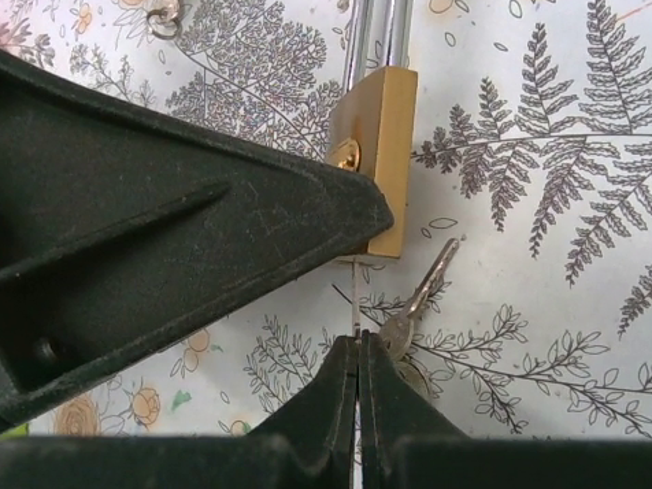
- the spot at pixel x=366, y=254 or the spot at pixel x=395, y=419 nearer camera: The spot at pixel x=395, y=419.
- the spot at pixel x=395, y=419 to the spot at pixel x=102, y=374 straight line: 52 mm.
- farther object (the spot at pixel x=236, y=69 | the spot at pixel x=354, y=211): The spot at pixel x=236, y=69.
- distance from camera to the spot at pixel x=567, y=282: 141 mm.
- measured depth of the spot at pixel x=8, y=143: 109 mm.
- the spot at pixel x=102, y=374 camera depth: 96 mm.
